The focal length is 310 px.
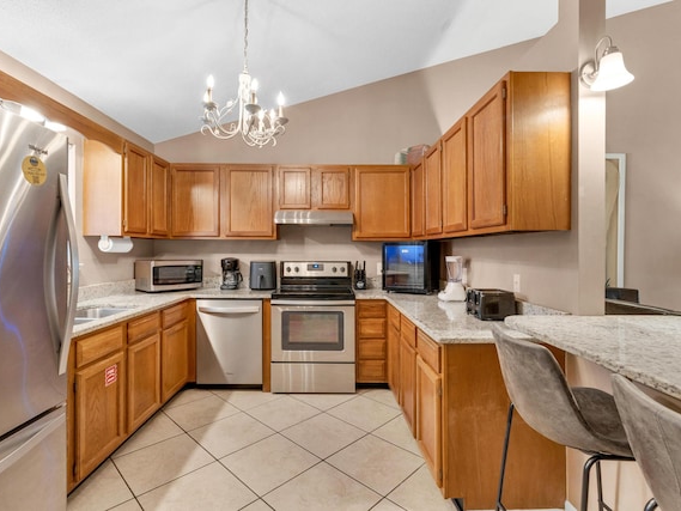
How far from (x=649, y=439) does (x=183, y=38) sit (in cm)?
291

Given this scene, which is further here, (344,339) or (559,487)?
(344,339)

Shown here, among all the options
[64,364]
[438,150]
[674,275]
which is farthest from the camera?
[438,150]

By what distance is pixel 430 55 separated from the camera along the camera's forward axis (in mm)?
3103

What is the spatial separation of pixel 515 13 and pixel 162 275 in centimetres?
357

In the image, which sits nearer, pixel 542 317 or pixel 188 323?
pixel 542 317

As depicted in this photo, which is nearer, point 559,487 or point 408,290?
point 559,487

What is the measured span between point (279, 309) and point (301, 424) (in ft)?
3.17

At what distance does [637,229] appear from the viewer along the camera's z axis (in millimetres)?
1564

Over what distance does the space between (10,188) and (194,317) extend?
2.01 m

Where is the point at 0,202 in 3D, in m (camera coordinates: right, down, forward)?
(-1.12, -0.17, 0.96)

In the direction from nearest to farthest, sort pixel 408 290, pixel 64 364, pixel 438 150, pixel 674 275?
pixel 64 364
pixel 674 275
pixel 438 150
pixel 408 290

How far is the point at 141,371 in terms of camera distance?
2130 millimetres

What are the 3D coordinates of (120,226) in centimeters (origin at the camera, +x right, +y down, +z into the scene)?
(-180, -23, 242)

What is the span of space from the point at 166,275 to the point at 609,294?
128 inches

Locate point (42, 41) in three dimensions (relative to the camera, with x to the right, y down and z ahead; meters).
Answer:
(-1.77, -1.27, 1.74)

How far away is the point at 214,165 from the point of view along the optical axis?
10.4 feet

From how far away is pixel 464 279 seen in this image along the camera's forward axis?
9.15 ft

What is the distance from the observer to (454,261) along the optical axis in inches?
108

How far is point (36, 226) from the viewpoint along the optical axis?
1071 millimetres

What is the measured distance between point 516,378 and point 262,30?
8.71 ft

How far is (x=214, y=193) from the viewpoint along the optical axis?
318 centimetres

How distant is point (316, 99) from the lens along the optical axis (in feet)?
11.5
